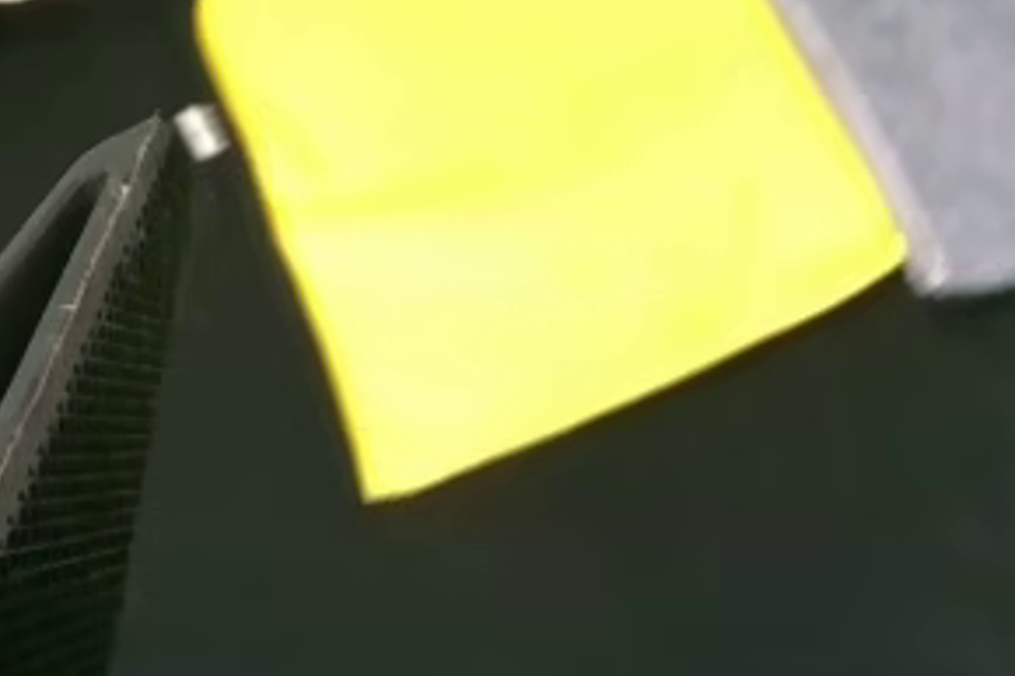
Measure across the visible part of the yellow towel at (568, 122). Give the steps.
Real size: about 24.1 cm
Edge pixels: (282, 246), (781, 31)
Apparent size = sqrt((781 - 282)^2 + (246 - 31)^2) = 543 px
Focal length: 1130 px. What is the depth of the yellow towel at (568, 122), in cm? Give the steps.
Distance = focal length * real size / apparent size = 1130 * 24.1 / 543 = 50.2 cm
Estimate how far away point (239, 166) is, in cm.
49.7
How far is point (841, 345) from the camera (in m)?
0.466
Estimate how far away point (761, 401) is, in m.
0.458
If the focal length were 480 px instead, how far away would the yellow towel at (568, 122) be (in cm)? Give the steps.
Distance = focal length * real size / apparent size = 480 * 24.1 / 543 = 21.3 cm
